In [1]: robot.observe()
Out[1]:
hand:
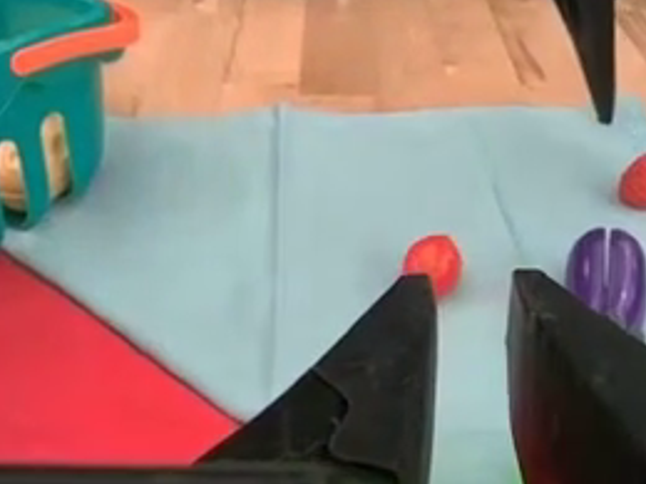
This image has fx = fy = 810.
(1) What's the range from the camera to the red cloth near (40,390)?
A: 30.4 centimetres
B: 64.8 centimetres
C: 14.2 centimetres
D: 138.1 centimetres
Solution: A
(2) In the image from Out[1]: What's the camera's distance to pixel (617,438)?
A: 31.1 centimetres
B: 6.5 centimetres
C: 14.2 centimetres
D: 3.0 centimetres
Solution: B
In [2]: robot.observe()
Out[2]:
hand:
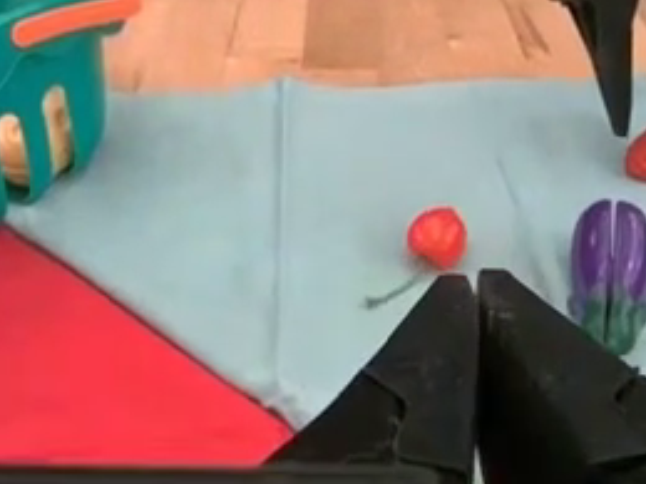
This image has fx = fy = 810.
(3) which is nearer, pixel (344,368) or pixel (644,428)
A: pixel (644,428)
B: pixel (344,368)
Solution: A
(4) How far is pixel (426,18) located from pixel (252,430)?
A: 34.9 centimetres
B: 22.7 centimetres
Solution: A
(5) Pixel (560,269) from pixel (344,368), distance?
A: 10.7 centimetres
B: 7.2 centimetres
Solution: A
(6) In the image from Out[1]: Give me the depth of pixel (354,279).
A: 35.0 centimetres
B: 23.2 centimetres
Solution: A
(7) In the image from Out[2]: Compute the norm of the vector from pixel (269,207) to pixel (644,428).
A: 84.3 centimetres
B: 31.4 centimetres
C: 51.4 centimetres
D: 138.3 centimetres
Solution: B
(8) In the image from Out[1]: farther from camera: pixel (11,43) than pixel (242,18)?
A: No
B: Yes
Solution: A
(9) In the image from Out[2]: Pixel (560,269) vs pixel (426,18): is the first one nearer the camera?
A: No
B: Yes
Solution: B
